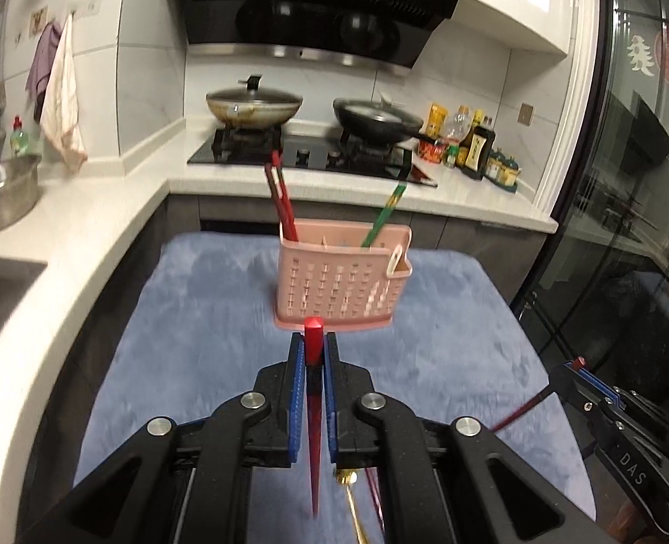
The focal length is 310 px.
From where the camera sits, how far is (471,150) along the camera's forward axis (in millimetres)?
1073

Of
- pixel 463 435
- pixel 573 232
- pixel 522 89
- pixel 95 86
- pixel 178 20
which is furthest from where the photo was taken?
pixel 522 89

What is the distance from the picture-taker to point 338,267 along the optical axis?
15.13 inches

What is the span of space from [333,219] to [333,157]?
0.198 metres

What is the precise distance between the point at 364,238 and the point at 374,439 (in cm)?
38.0

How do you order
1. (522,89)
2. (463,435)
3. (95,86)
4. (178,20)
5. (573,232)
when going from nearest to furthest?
(463,435) < (95,86) < (178,20) < (573,232) < (522,89)

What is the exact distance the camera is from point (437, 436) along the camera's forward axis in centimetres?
7.4

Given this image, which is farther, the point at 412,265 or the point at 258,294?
the point at 412,265

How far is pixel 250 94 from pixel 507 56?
1.245m

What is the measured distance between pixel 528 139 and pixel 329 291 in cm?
121.6

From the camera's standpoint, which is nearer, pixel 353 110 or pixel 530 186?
pixel 353 110

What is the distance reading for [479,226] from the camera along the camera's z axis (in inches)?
35.77

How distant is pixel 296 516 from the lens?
0.787 feet

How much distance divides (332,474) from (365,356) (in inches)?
7.13

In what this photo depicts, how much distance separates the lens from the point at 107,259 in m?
0.403

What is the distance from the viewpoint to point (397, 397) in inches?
14.94

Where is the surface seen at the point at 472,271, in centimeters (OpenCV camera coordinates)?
(31.7, 0.0, 65.6)

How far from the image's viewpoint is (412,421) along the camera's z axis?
72mm

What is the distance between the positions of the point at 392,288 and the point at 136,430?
389mm

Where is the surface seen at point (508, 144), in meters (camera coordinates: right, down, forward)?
(0.831, -0.585, 1.186)

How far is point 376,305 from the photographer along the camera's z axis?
450mm

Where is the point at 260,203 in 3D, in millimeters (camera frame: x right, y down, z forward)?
(-191, -178, 760)

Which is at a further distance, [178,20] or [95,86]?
[178,20]
